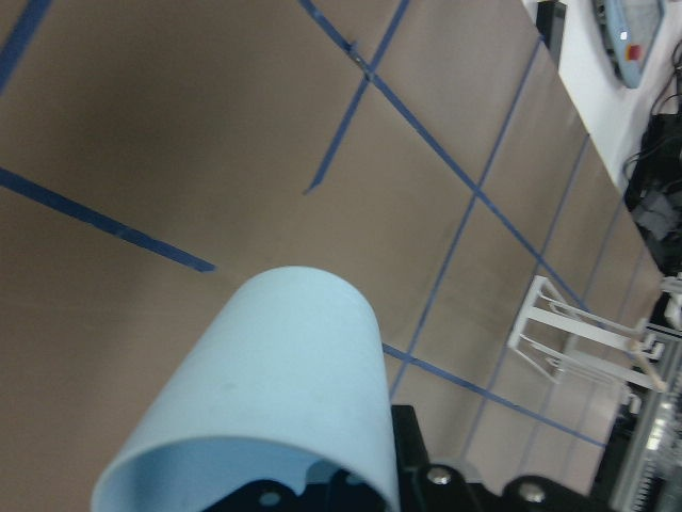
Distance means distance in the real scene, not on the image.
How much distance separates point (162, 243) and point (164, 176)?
0.170 ft

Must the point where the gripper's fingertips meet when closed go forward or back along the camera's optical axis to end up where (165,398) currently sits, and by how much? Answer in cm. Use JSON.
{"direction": "back", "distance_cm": 3.5}

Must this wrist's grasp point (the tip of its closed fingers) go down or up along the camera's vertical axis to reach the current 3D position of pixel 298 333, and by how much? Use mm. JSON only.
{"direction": "up", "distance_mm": 36}

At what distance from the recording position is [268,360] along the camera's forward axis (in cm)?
12.9

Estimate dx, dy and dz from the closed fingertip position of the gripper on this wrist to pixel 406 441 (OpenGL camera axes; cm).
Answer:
(0.4, 0.8, 2.8)

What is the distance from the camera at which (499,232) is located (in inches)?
28.28

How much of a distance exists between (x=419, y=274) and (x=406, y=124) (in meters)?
0.184

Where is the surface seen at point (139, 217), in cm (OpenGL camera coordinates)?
(-15.2, 3.0, -36.7)

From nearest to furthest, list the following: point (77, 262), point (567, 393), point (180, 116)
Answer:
point (77, 262) → point (180, 116) → point (567, 393)

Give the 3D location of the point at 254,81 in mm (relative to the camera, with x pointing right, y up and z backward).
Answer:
(-74, 145, -406)

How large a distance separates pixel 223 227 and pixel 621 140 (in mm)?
1055

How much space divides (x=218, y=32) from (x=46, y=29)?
0.119 meters

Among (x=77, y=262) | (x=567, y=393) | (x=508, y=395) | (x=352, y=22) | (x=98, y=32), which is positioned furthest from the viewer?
(x=567, y=393)

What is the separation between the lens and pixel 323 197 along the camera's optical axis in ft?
1.582

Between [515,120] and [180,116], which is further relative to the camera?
[515,120]

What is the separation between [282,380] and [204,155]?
12.08 inches

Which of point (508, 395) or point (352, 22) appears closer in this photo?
point (352, 22)

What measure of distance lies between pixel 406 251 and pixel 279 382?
47.4 cm

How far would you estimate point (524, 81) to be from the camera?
67.3 centimetres

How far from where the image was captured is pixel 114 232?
1.175 ft

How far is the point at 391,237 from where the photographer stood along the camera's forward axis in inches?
22.10

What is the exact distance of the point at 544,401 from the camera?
96.6 cm

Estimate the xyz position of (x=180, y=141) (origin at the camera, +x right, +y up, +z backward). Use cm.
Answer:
(-12.4, 8.9, -37.6)

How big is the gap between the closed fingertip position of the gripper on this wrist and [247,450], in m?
0.051

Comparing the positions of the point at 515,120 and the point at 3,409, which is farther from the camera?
the point at 515,120

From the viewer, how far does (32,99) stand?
1.007 ft

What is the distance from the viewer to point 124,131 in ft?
1.141
